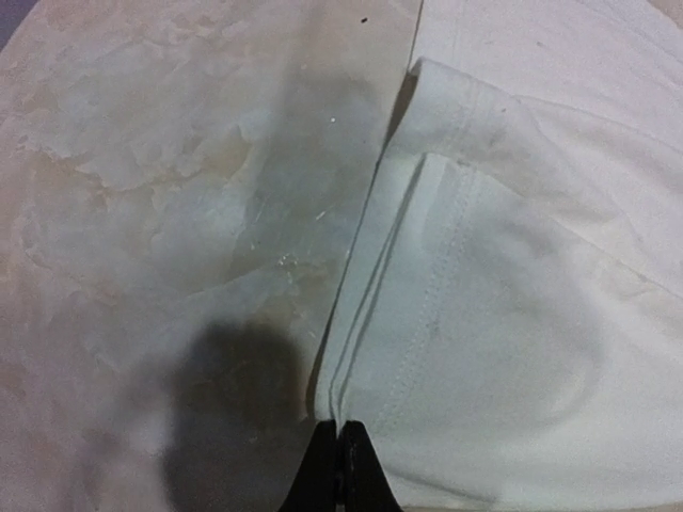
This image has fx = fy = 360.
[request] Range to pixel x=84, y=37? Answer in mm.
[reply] 131 millimeters.
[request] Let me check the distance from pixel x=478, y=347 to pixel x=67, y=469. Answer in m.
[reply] 0.161 meters.
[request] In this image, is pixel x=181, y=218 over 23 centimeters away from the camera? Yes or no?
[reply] No.
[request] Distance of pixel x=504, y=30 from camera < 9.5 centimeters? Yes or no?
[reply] No.
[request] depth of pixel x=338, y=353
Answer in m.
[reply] 0.113 meters.
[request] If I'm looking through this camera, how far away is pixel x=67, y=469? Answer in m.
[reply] 0.094 meters.
